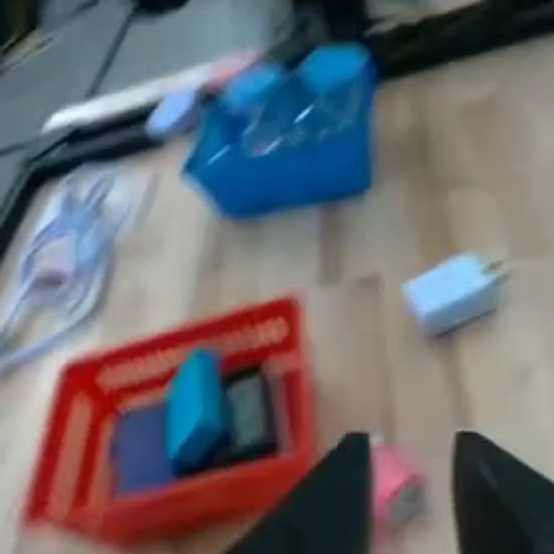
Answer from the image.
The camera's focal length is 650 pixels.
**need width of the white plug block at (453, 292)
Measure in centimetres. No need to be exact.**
Around 4 cm.

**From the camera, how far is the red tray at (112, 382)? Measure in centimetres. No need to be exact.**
Around 39 cm.

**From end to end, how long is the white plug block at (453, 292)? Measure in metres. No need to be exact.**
Around 0.06 m.

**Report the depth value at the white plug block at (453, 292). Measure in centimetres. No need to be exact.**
Around 39 cm.

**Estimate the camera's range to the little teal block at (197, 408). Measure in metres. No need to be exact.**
Around 0.34 m.

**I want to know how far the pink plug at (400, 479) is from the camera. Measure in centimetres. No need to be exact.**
Around 31 cm.

